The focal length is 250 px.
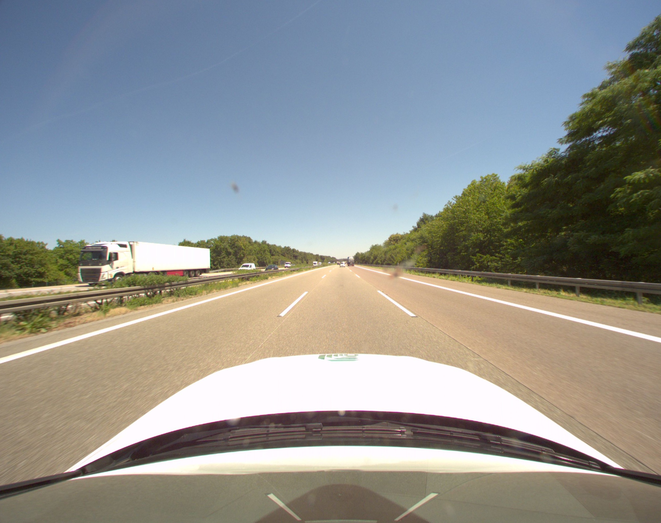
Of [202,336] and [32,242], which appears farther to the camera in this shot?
[32,242]

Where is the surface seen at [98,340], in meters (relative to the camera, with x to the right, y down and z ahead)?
(-4.82, 1.62, 5.04)

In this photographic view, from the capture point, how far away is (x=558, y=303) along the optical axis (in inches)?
331

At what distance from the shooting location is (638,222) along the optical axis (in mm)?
12032

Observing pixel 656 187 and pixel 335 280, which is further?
pixel 335 280

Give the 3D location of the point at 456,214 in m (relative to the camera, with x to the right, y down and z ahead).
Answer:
(15.13, -5.56, 30.71)

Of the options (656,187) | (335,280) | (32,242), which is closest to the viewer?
(656,187)

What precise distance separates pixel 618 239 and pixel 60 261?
97.4 metres

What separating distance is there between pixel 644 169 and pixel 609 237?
10.7 feet

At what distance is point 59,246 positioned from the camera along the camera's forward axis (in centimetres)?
5850

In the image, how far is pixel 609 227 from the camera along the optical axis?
494 inches

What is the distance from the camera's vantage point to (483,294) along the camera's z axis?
10822mm

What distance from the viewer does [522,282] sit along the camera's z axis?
1534cm

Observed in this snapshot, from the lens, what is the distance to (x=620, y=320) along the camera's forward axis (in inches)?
233

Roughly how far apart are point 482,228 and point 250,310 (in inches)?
995

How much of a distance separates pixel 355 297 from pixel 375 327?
199 inches

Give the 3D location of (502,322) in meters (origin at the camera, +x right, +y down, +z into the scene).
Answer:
(4.00, 1.48, 5.91)

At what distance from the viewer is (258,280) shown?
21.9 metres

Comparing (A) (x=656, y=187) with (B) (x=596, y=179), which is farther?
(B) (x=596, y=179)

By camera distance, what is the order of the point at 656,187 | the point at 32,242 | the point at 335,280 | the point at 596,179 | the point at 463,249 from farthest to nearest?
the point at 32,242
the point at 463,249
the point at 335,280
the point at 596,179
the point at 656,187

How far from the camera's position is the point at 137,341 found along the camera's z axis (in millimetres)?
4947

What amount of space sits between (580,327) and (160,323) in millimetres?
10042

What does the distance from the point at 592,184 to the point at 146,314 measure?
21.3 meters
